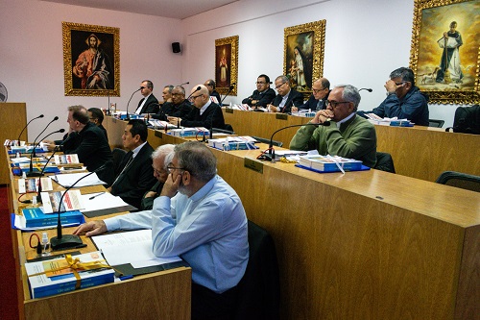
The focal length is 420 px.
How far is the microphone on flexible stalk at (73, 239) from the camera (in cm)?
185.2
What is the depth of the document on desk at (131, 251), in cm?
184.9
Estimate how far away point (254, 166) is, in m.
2.469
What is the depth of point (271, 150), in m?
2.518
